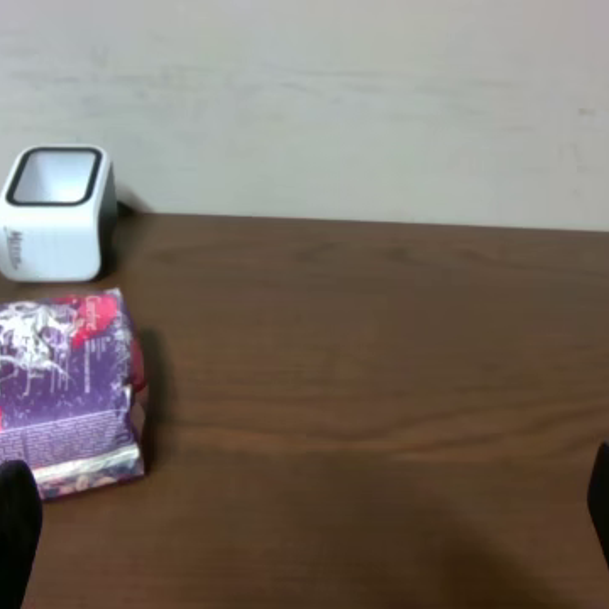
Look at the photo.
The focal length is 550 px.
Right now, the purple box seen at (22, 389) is 22.5 centimetres from the gripper tips.
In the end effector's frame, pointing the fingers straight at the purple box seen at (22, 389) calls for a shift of 13.9 centimetres left and 8.1 centimetres down.
